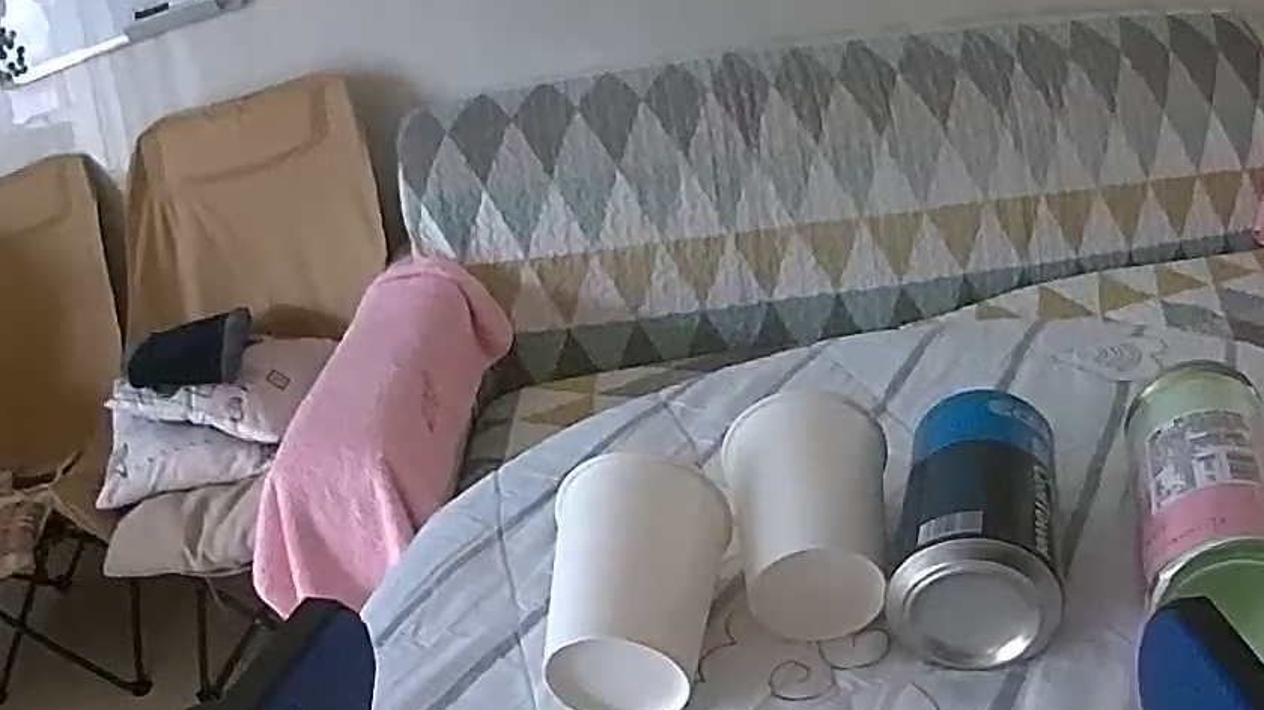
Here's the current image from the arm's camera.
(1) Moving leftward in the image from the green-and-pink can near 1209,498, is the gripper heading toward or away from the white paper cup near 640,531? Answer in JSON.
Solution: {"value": "toward"}
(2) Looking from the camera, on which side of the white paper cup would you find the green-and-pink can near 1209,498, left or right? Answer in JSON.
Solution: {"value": "right"}
